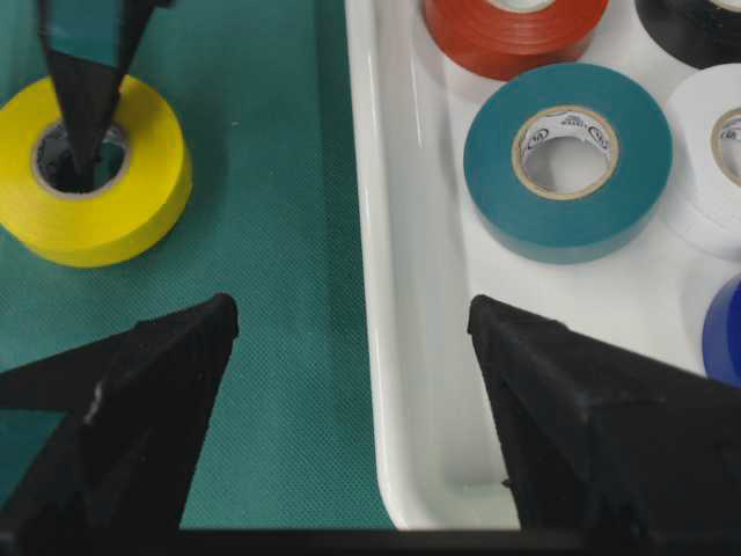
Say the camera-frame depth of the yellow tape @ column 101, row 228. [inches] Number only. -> 10.5
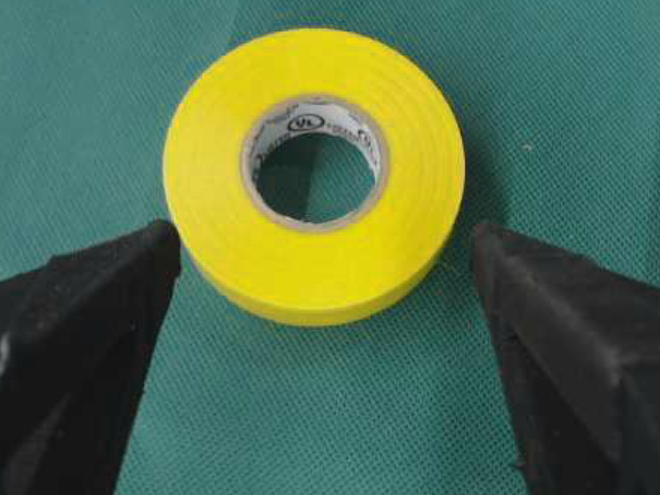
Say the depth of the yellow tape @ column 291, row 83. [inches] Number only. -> 9.7
